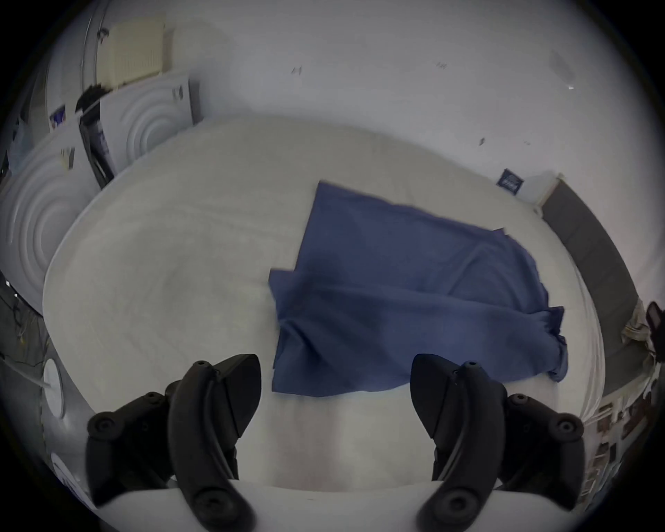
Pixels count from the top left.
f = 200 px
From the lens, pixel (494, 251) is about 38 cm away.
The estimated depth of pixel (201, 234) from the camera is 27 cm.
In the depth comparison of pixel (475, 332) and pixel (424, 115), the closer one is pixel (475, 332).
